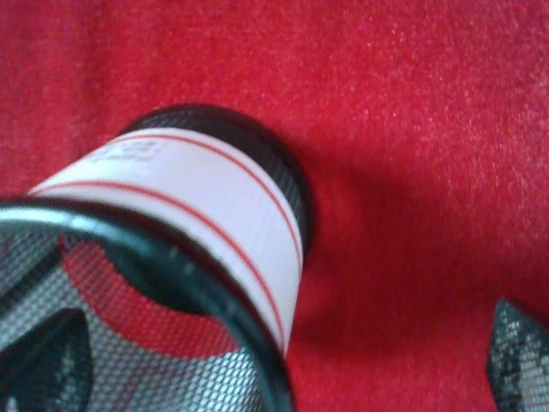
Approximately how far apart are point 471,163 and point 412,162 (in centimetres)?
1.9

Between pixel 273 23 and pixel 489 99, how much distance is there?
0.072 m

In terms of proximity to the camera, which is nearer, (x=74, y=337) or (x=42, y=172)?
(x=74, y=337)

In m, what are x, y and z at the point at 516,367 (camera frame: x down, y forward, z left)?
(0.036, 0.117, -0.053)

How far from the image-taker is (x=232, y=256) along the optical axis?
0.342ft

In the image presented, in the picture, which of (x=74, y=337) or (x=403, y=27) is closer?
(x=74, y=337)

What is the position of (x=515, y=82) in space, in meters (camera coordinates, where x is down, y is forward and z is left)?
(-0.038, 0.162, -0.073)

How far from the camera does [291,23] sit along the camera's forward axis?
0.539 feet

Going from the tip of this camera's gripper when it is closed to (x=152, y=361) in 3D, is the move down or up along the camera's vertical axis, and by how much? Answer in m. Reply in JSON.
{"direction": "down", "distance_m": 0.022}

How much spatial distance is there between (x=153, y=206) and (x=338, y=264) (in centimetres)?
10.7

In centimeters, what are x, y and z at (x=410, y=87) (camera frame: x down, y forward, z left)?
(-3.8, 16.7, -4.3)

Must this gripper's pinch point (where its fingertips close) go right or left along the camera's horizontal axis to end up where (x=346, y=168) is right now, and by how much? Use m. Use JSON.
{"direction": "right", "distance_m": 0.022}

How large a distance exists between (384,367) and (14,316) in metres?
0.136

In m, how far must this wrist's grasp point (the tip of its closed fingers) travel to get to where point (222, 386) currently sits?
0.054

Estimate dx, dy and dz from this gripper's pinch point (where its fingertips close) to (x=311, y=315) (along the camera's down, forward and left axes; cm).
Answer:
(1.3, 8.4, -1.1)

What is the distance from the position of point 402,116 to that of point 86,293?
0.397 feet

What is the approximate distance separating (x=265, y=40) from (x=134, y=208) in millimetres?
90

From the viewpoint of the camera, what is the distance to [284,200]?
153 millimetres

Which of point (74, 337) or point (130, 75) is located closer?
point (74, 337)

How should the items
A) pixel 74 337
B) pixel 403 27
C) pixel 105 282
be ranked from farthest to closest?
pixel 105 282, pixel 403 27, pixel 74 337

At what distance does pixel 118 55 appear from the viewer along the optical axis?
0.175 m

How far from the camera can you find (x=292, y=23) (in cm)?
16.4

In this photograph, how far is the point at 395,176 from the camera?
0.178 metres

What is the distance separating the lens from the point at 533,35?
0.157 metres

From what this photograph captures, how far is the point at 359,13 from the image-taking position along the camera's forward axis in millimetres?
161

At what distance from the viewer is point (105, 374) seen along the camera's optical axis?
0.165 meters

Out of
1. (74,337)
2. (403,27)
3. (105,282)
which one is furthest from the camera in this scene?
(105,282)
